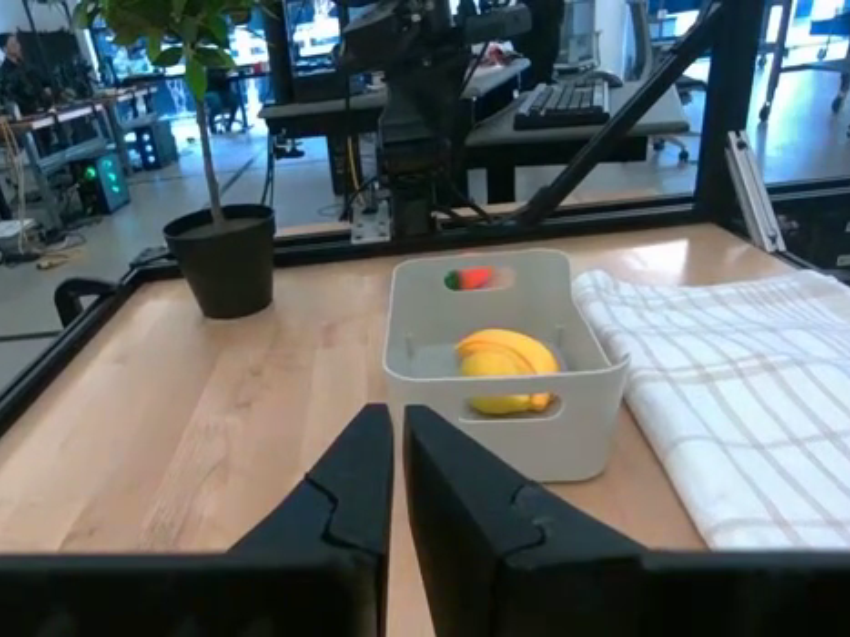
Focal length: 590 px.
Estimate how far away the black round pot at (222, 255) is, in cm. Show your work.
Real span ~ 9.8 cm
Edges: (177, 261), (272, 261)
Apparent span = 272 - 177 = 95 px
Distance = focal length * real span / apparent span = 590 * 9.8 / 95 = 60.9 cm
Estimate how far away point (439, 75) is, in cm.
52.4
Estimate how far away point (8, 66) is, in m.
3.69
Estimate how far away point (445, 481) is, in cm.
7.7
